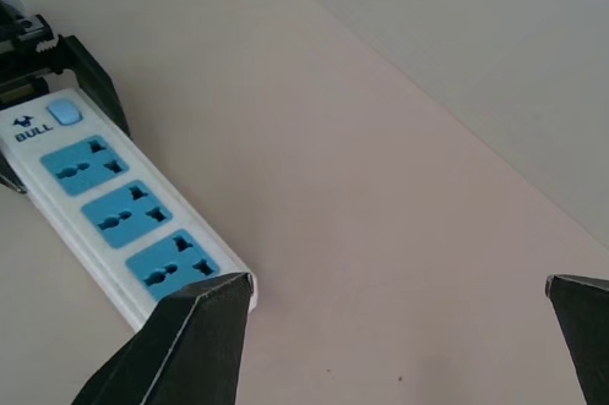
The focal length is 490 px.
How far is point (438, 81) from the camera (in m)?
0.416
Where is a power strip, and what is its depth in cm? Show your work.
Pixel: (132, 230)
Edges: (62, 237), (154, 165)
Size in the image = √((154 − 62)² + (237 − 165)²) = 117 px
Physical size ≈ 6.1 cm
Depth = focal length × physical size ÷ size in the image = 490 × 6.1 ÷ 117 = 25.5 cm
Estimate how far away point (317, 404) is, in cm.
25.7
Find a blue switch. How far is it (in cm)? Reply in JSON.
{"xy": [65, 110], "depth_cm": 28.1}
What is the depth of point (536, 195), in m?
0.372
